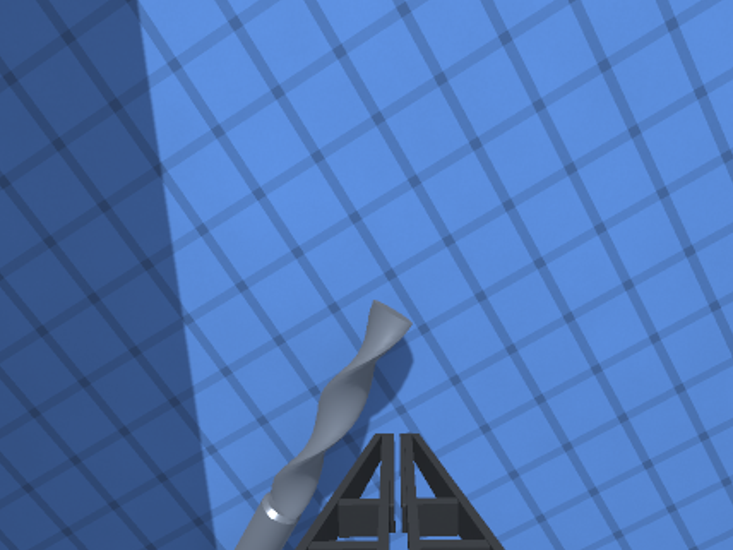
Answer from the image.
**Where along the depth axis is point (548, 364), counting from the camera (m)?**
0.147 m.

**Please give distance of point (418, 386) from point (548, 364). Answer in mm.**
38 mm.

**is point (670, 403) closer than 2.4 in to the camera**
No.

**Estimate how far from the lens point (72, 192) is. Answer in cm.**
13.9 cm.

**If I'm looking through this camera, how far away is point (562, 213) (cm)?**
13.7 cm.

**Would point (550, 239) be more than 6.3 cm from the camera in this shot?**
Yes.

